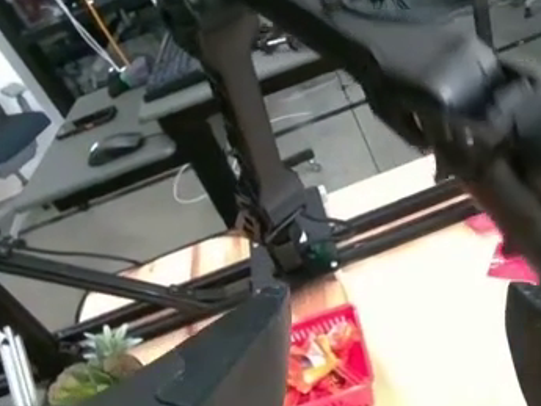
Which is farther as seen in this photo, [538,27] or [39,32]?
[39,32]

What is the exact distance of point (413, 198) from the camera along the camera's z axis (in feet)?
2.41

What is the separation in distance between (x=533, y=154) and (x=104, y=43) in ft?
10.58

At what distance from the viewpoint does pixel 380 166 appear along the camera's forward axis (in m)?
2.39

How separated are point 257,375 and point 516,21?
3630 millimetres

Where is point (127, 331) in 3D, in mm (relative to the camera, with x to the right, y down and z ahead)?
(-195, 182, 755)

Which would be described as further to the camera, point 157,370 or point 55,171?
point 55,171

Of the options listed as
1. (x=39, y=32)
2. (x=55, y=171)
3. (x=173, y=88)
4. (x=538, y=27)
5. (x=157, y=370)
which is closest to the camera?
(x=157, y=370)

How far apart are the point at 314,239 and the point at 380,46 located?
39.8 cm

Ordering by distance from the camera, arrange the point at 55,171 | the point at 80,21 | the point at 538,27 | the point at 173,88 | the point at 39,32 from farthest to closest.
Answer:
1. the point at 39,32
2. the point at 80,21
3. the point at 538,27
4. the point at 55,171
5. the point at 173,88

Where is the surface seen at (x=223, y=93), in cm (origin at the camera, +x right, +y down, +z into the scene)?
(-4.3, -10.8, 51.9)

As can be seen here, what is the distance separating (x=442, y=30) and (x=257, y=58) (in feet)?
2.56

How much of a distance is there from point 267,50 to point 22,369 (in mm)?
720

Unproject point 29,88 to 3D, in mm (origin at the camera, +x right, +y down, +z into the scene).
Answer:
(-1504, -725, 3561)

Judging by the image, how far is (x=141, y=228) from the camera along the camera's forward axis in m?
2.82

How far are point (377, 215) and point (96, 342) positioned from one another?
1.307 ft

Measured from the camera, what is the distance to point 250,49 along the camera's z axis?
19.88 inches

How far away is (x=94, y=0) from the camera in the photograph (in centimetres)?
331.6

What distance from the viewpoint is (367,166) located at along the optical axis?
2435mm

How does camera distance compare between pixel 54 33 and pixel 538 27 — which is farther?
pixel 54 33

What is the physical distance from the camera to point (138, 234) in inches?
109.49

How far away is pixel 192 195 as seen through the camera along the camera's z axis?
2.90 m

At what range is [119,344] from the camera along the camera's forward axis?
613 mm
